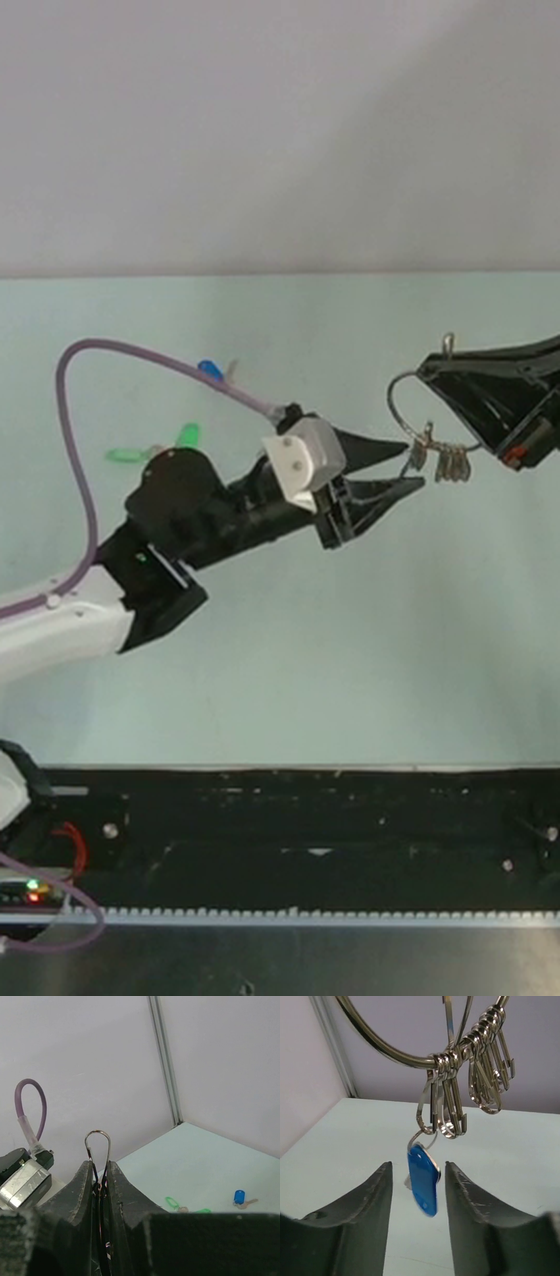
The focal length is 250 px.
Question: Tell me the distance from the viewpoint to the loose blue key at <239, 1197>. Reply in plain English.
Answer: Roughly 26.2 in.

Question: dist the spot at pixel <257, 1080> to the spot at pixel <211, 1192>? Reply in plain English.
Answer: About 12.4 in apart.

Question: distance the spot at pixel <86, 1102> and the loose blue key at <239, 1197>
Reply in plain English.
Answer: I'd say 21.2 in.

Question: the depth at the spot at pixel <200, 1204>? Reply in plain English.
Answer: I'd estimate 26.7 in.

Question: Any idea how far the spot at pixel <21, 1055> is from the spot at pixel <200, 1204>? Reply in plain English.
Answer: Close to 25.6 in.

